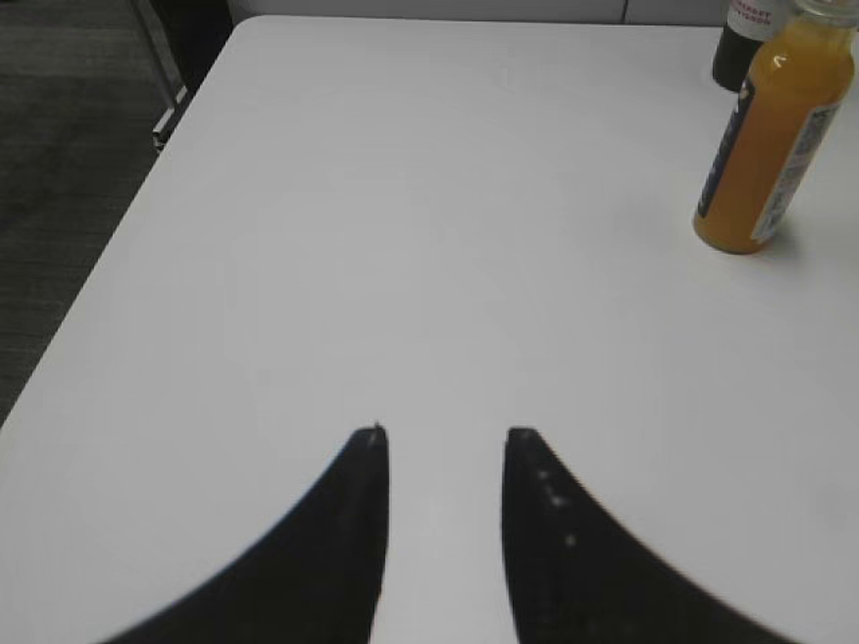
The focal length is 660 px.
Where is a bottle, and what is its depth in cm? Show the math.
Position in the image: (800, 74)
Endpoints: (738, 99), (819, 140)
Size in the image = √((819 − 738)² + (140 − 99)²) = 91 px
Real size ≈ 5.2 cm
Distance = focal length × real size ÷ size in the image = 660 × 5.2 ÷ 91 = 37.7 cm
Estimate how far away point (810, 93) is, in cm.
36.7
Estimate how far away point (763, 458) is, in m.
0.36
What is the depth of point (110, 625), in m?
0.33
